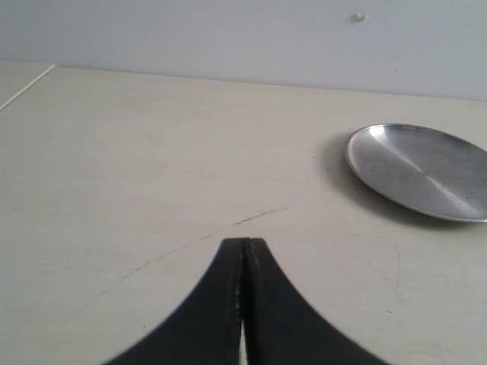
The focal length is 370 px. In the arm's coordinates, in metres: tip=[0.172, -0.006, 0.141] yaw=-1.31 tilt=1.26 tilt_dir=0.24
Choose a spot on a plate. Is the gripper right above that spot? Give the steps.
Plate: pixel (422, 169)
Where the gripper would land: below the image
Gap right in the image ≈ 0.243 m
Gap up in the image ≈ 0.305 m
Image right, in the arm's axes = (cos(yaw), sin(yaw)) = (cos(-1.31), sin(-1.31)) = (0.258, -0.966)
Image up, in the arm's axes = (-sin(yaw), cos(yaw)) = (0.966, 0.258)
Move = gap right × image right + gap up × image up = 0.243 × (0.258, -0.966) + 0.305 × (0.966, 0.258) = (0.357, -0.156) m
Goal = tip + move = (0.172, -0.006) + (0.357, -0.156) = (0.529, -0.162) m
Length of the move = √(0.357² + (-0.156)²) = 0.390 m
Lined up (within 0.02 m)? 0.390 ≥ 0.02, so no
